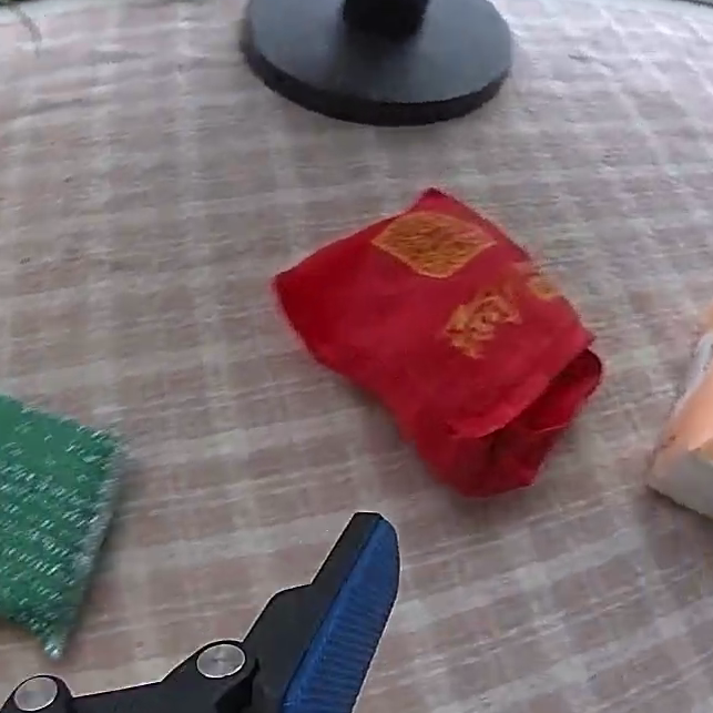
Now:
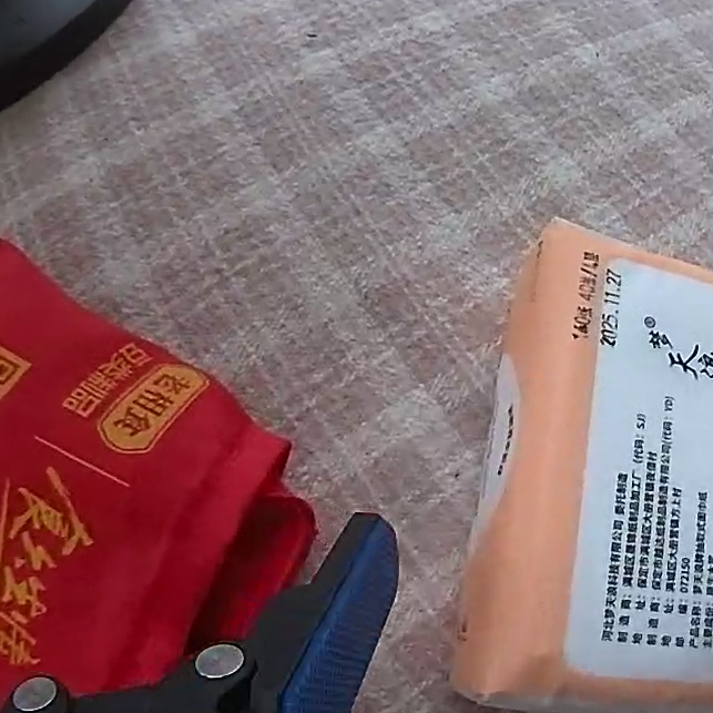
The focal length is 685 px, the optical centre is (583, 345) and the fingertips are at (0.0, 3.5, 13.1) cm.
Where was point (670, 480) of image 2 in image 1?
out of view
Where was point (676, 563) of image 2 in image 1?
out of view
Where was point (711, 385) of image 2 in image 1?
out of view
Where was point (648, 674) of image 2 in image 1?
out of view
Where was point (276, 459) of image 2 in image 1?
[588, 341]
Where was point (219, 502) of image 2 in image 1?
[568, 343]
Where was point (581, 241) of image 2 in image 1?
out of view
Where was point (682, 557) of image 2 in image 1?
out of view
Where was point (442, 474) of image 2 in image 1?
[657, 389]
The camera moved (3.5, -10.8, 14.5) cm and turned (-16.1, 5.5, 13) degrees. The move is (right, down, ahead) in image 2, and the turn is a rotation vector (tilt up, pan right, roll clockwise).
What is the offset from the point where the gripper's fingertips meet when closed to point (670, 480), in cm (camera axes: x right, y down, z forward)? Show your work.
Same point in image 1: out of view, so can't triangulate
Depth by eye ≈ 14.4 cm
Right of the camera = (x − centre x) × depth / focal length = (670 − 583) × 14.4 / 685 = 1.8 cm
Down from the camera = (y − centre y) × depth / focal length = (480 − 345) × 14.4 / 685 = 2.8 cm
From the fingertips = (right, down, depth) − fingertips = (1.8, 2.8, 14.4) − (0.0, 3.5, 13.1) = (1.8, -0.7, 1.3) cm
Between the fingers? maybe
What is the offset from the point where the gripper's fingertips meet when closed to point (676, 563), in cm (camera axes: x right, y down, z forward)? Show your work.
Same point in image 1: out of view, so can't triangulate
Depth by eye ≈ 13.7 cm
Right of the camera ≈ 2.0 cm
Down from the camera ≈ 4.6 cm
From the fingertips = (right, down, depth) − fingertips = (2.0, 4.6, 13.7) − (0.0, 3.5, 13.1) = (2.0, 1.1, 0.6) cm
Between the fingers? maybe
